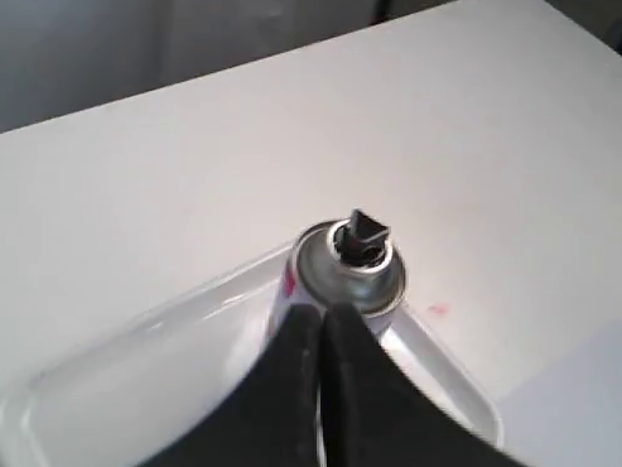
- What's the camera's distance to the can located at 346,275 (cm)?
= 28
- What is the distance between the camera and the spot at 300,68 (cm)?
= 61
- If I'm looking through this camera, how far away is the spot at 199,82 (cm)?
= 57
- The can located at 346,275 to the spot at 462,403, how far (cm)?
= 18
